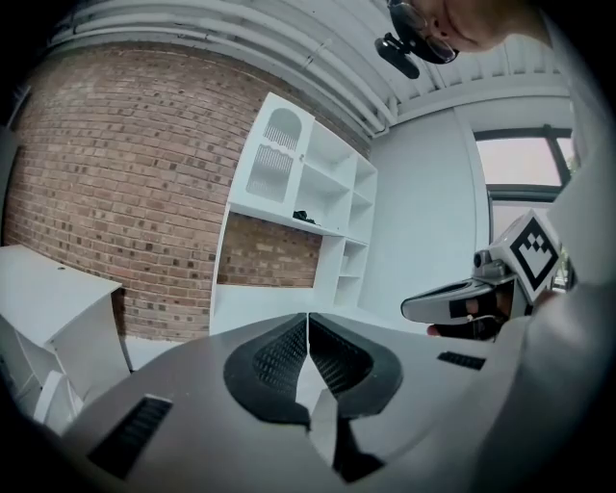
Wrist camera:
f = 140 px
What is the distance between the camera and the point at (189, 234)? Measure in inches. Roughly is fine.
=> 28 in, roughly.
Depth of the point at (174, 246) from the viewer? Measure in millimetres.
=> It's roughly 662 mm from the lens.
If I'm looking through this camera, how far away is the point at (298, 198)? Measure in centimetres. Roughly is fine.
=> Roughly 99 cm.
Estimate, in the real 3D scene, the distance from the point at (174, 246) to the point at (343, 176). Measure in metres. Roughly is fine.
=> Around 1.21 m, point to point.
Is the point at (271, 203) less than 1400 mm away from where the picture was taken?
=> Yes
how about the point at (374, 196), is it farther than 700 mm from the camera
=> Yes
